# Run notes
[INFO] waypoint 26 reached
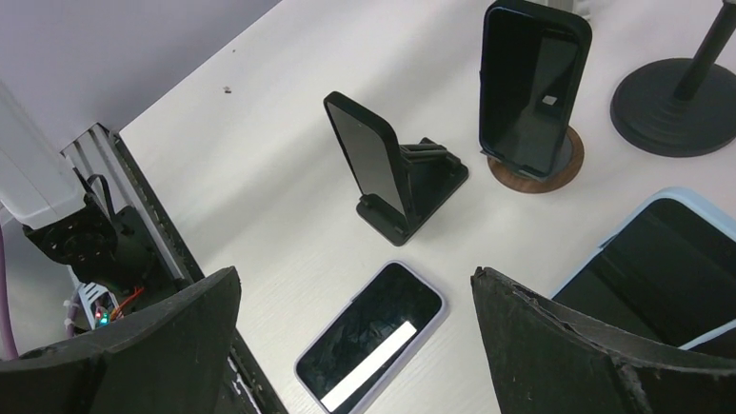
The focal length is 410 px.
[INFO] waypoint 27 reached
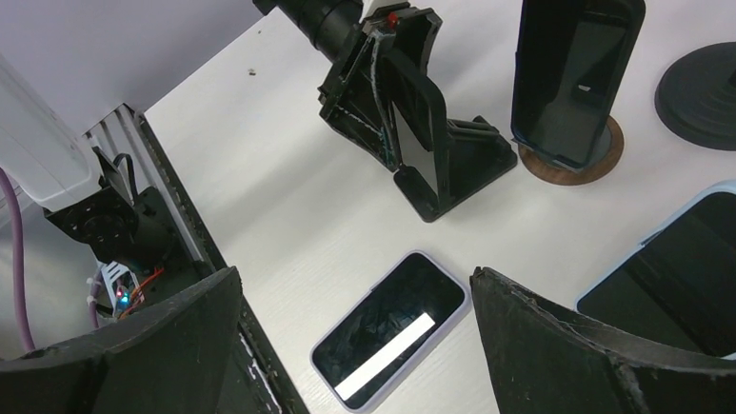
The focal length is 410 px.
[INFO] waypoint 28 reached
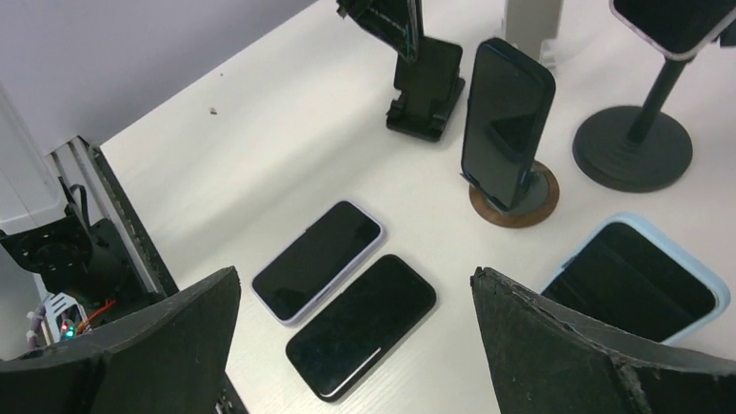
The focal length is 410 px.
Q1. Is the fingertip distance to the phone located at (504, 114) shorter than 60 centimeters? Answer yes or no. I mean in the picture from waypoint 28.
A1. Yes.

